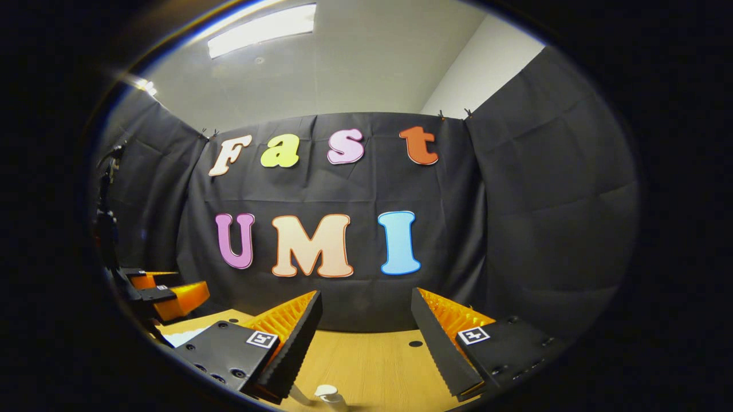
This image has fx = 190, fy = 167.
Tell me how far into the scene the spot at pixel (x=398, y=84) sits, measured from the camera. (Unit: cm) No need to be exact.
201 cm

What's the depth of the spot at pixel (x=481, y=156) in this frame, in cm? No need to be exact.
89 cm

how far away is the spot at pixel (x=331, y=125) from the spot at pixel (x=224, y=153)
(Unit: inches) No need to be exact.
32 in

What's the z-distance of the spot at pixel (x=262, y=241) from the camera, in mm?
765 mm

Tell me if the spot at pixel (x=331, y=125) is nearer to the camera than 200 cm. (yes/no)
Yes

